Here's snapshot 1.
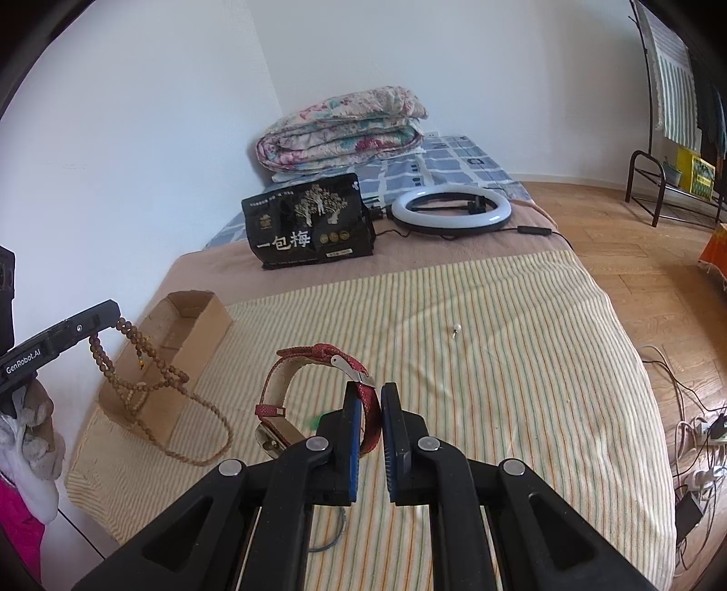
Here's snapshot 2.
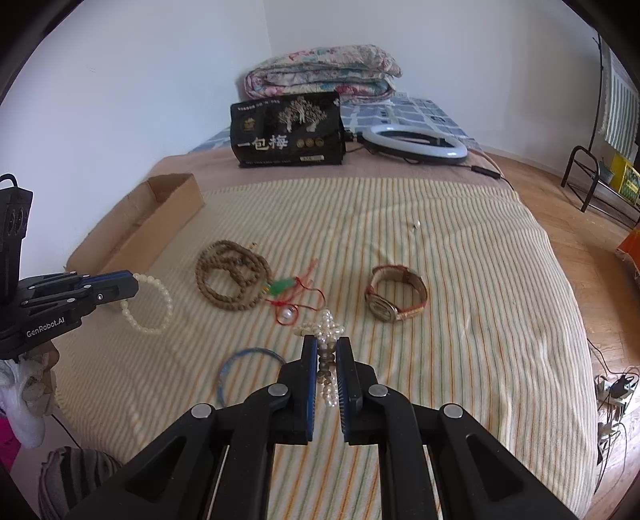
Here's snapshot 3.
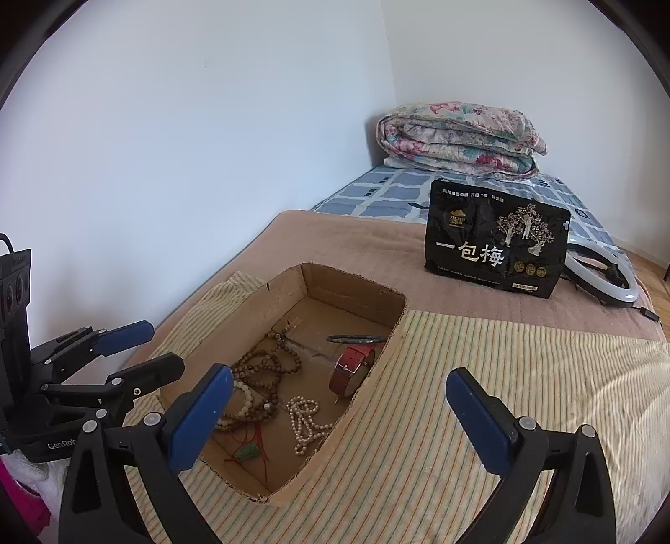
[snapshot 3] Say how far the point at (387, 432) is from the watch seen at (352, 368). approx 7.8 centimeters
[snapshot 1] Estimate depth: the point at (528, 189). 133.5 centimeters.
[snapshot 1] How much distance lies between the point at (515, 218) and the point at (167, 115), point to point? Just about 106.6 centimeters.
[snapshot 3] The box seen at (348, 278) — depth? 32.5 centimeters, roughly.
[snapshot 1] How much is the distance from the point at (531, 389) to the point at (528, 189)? I get 158.1 centimeters.
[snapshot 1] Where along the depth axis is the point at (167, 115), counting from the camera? Looks like 56.3 centimeters.
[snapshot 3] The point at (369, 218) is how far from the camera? Somewhere near 59.2 centimeters.
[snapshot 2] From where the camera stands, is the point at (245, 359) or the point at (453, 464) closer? It looks like the point at (453, 464) is nearer.
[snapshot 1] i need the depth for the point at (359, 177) Around 92.1 centimeters.
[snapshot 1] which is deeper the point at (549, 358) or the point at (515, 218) The point at (515, 218) is further.
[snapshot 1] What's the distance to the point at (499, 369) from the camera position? Somewhere near 27.4 centimeters.
